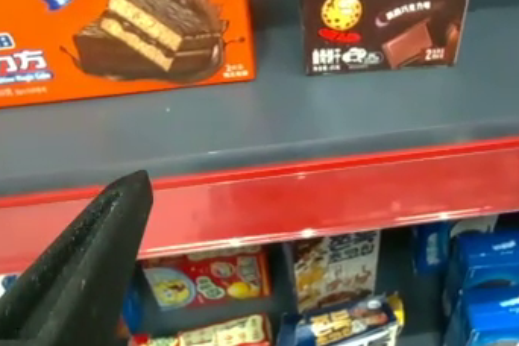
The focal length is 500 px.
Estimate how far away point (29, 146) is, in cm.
25.3
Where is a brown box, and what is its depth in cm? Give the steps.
Position in the image: (389, 0)
Edges: (301, 7), (466, 7)
Span in the image = 466 - 301 = 165 px
Physical span ≈ 8.9 cm
Distance = focal length × physical span / span in the image = 500 × 8.9 / 165 = 27.0 cm
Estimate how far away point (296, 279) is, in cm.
56.9
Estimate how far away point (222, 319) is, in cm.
64.5
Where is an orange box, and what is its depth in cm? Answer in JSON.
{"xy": [93, 15], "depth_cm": 24.5}
